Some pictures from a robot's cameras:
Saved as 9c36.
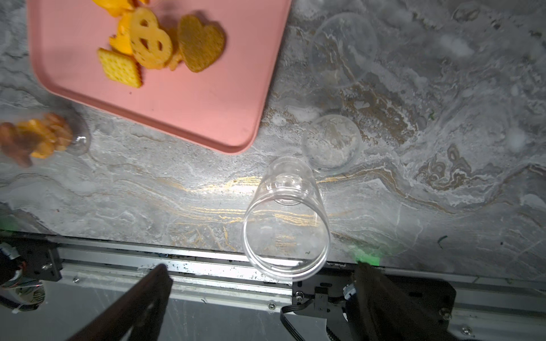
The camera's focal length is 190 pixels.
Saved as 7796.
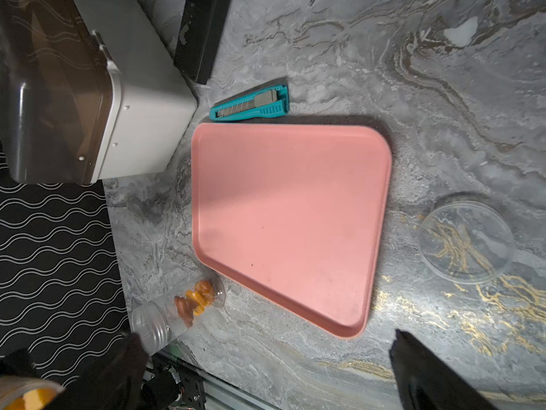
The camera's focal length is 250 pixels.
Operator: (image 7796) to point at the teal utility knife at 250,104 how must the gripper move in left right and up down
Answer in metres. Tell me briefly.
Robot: Shift 0.029 metres to the left and 0.049 metres up.
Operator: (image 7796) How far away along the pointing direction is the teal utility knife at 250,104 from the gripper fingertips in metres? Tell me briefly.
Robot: Roughly 0.287 metres ahead of the tips.
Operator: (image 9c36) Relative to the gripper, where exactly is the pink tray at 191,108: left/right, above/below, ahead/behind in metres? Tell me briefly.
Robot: Looks like 0.093 metres to the left, 0.041 metres up and 0.181 metres forward.
